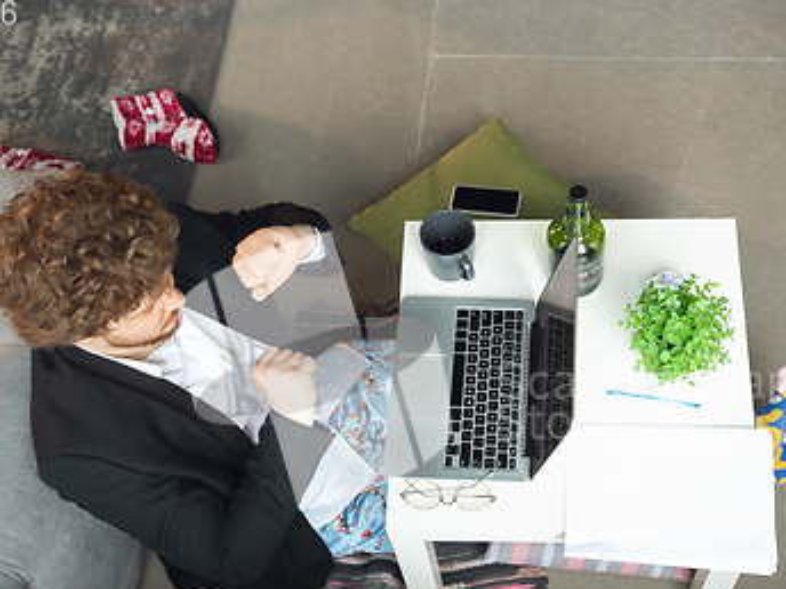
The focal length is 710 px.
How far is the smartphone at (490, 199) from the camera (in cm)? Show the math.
Edges: (450, 198), (521, 205)
Actual span across the view ~ 18.3 cm
Span in the image = sqrt((521 - 450)**2 + (205 - 198)**2) = 71 px
Depth = focal length * actual span / span in the image = 710 * 18.3 / 71 = 183.0 cm
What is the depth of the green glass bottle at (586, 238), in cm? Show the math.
Edges: (579, 184), (579, 296)
Actual span across the view ~ 22.6 cm
Span in the image = 296 - 184 = 112 px
Depth = focal length * actual span / span in the image = 710 * 22.6 / 112 = 143.3 cm
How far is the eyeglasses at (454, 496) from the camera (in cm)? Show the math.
Edges: (401, 498), (491, 490)
Actual span across the view ~ 17.1 cm
Span in the image = sqrt((491 - 401)**2 + (498 - 490)**2) = 90 px
Depth = focal length * actual span / span in the image = 710 * 17.1 / 90 = 134.9 cm
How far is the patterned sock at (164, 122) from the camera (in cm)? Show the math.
Edges: (111, 112), (214, 130)
Actual span across the view ~ 35.2 cm
Span in the image = sqrt((214 - 111)**2 + (130 - 112)**2) = 105 px
Depth = focal length * actual span / span in the image = 710 * 35.2 / 105 = 238.0 cm
